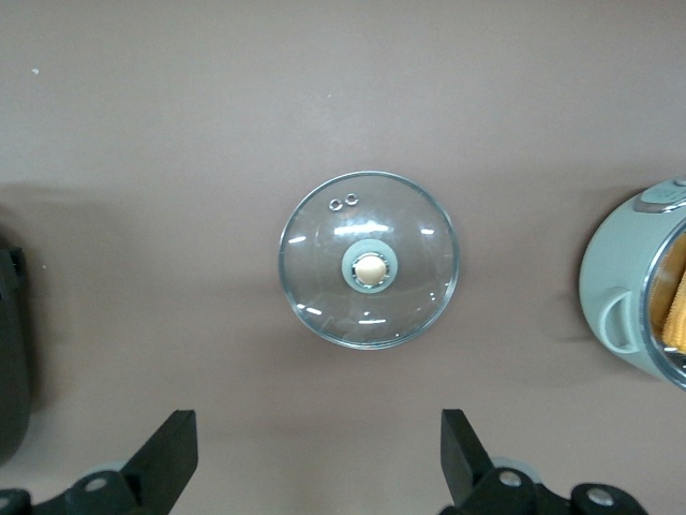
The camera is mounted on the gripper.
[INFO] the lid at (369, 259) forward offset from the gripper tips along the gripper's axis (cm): 37.5
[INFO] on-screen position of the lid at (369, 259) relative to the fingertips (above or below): above
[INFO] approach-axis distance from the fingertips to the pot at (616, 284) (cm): 30.5
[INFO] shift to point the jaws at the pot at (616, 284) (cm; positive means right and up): [31.6, 1.0]
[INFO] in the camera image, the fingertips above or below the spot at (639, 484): above
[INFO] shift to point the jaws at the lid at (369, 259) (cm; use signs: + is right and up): [3.9, 3.3]
